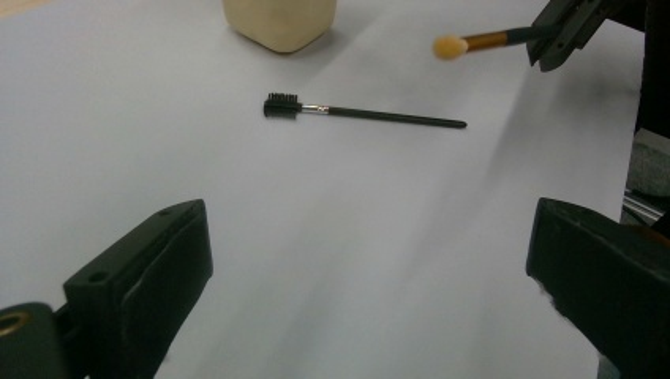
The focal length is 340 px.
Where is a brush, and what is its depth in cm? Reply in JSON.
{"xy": [282, 106], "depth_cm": 26.2}
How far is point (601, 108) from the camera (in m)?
0.320
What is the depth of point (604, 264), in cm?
6.7
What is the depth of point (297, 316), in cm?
17.9
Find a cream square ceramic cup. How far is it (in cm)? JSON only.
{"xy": [282, 24], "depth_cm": 27.6}
